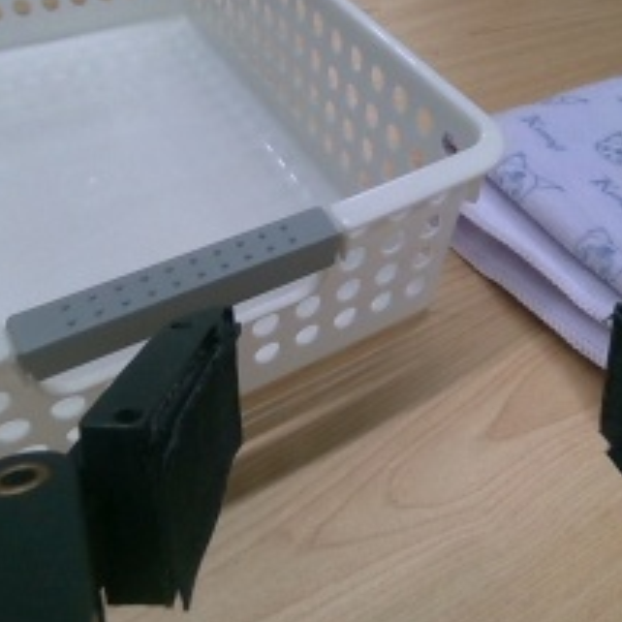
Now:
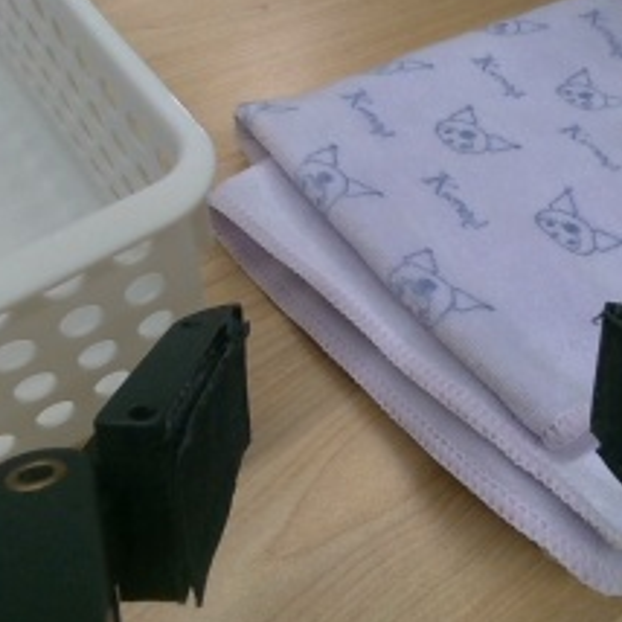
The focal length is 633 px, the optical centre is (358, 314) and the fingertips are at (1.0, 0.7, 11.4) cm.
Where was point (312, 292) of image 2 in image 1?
[512, 255]
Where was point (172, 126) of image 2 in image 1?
[470, 114]
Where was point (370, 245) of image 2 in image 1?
[559, 222]
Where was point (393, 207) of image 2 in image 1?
[572, 198]
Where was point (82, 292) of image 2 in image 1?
[404, 221]
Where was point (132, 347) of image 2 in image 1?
[404, 274]
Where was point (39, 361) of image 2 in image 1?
[360, 268]
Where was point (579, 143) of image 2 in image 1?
out of view
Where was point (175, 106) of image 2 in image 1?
[468, 102]
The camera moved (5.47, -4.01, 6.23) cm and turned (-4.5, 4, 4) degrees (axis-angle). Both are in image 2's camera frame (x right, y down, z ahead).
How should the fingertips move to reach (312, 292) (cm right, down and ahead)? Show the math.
In image 1: (512, 255)
Lens distortion: small
With the camera's turn undone = (512, 255) rotated by (4.5, -4, -4) degrees = (461, 197)
Shift in x = 461 - 312 = 149 px
Pixels from centre = 461 - 358 = 103 px
Depth = (focal length · move right - pixels from centre · move ahead) / shift = (633 · 5.47 - 103 · 6.23) / 149 = (3462.51 - 641.69) / 149 = 2820.82 / 149 = 18.9 cm
Right of the camera = (x - centre x) · depth / focal length = (312 - 358) · 18.9 / 633 = -1.4 cm
Down from the camera = (y - centre y) · depth / focal length = (292 - 314) · 18.9 / 633 = -0.7 cm
Offset = (right, down, depth) - fingertips = (-1.4, -0.7, 18.9) - (1.0, 0.7, 11.4) = (-2.4, -1.4, 7.5) cm
Between the fingers? no
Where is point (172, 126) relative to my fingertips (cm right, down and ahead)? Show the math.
In image 1: (470, 114)
Lens distortion: small
With the camera's turn undone = (470, 114) rotated by (4.5, -4, -4) degrees = (411, 54)
Shift in x = 411 - 172 = 239 px
Pixels from centre = 411 - 358 = 53 px
Depth = (focal length · move right - pixels from centre · move ahead) / shift = (633 · 5.47 - 53 · 6.23) / 239 = (3462.51 - 330.19) / 239 = 3132.32 / 239 = 13.1 cm
Right of the camera = (x - centre x) · depth / focal length = (172 - 358) · 13.1 / 633 = -3.8 cm
Down from the camera = (y - centre y) · depth / focal length = (126 - 314) · 13.1 / 633 = -3.9 cm
Offset = (right, down, depth) - fingertips = (-3.8, -3.9, 13.1) - (1.0, 0.7, 11.4) = (-4.8, -4.6, 1.7) cm
Between the fingers? no
